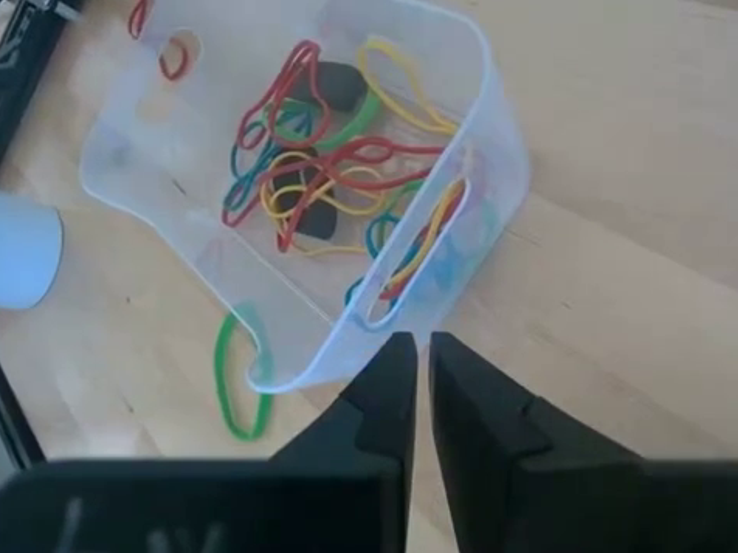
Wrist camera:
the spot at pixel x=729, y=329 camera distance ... 167 millimeters
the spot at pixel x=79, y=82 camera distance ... 457 millimeters
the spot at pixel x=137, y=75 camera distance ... 406 millimeters
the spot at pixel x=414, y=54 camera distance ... 260 millimeters
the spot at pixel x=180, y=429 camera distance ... 304 millimeters
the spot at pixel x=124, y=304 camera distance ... 358 millimeters
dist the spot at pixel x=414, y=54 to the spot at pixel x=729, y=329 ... 190 millimeters
